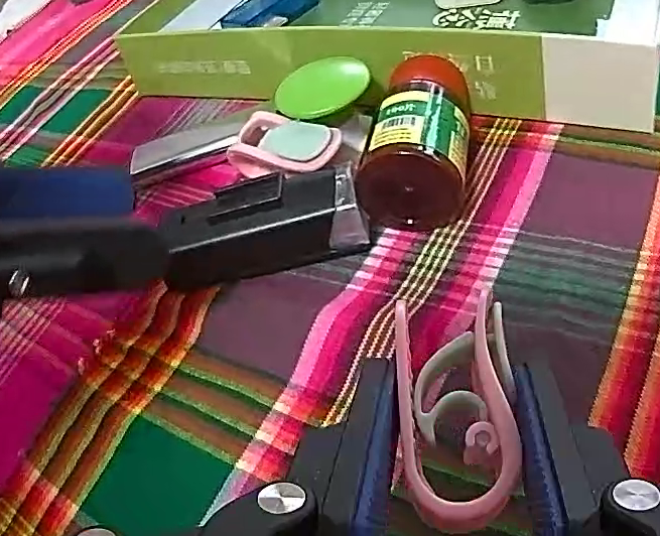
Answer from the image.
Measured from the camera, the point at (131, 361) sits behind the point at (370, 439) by 88 millimetres.
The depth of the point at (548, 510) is 76 millimetres.
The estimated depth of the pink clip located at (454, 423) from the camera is 117 millimetres.
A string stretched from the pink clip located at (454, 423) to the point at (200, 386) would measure 80 millimetres.
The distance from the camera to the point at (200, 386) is 169 millimetres.
